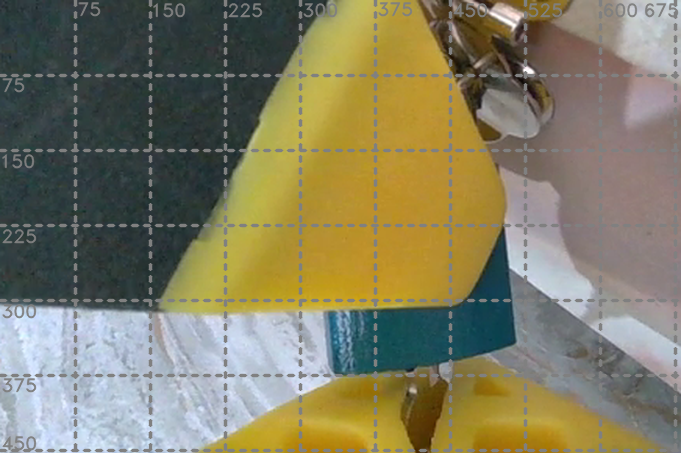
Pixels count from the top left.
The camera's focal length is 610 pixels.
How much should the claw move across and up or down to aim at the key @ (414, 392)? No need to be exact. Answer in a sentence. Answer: That's 0 cm left and 1 cm up.
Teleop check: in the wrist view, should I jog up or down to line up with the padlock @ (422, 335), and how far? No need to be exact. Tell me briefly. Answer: 2 cm up.
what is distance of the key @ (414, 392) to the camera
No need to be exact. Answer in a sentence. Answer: The camera is 8 cm from the key @ (414, 392).
